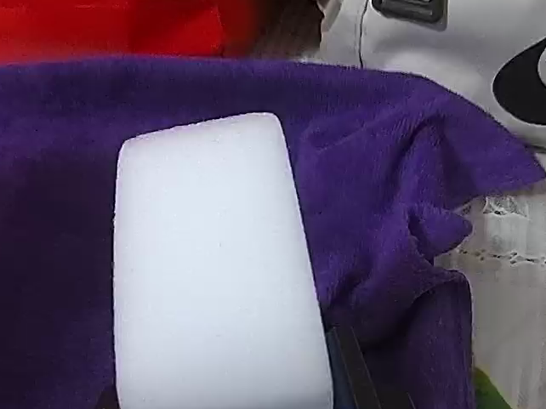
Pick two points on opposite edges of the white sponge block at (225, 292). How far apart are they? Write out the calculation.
Actual span: about 3.1 cm
Endpoints: (113, 309), (314, 280)
Span in the image = sqrt((314 - 113)^2 + (309 - 280)^2) = 203 px
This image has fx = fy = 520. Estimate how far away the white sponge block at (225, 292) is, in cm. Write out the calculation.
Depth = focal length * actual span / span in the image = 520 * 3.1 / 203 = 7.9 cm
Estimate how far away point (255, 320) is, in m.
0.07
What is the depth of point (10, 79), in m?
0.27
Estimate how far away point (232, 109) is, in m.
0.25
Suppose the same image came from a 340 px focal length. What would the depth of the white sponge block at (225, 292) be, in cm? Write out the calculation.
Depth = focal length * actual span / span in the image = 340 * 3.1 / 203 = 5.2 cm
